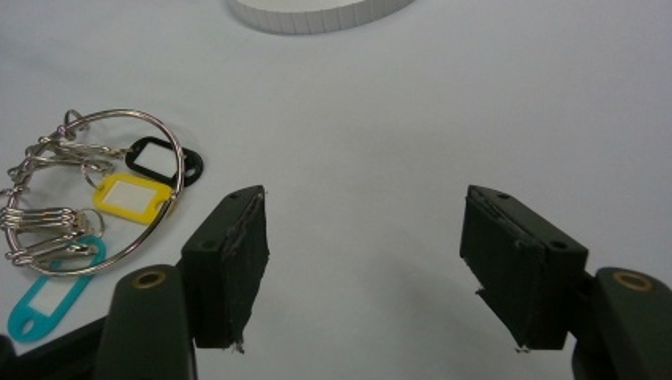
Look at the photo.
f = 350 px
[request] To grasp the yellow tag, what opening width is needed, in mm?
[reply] 22
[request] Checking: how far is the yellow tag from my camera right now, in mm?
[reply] 174
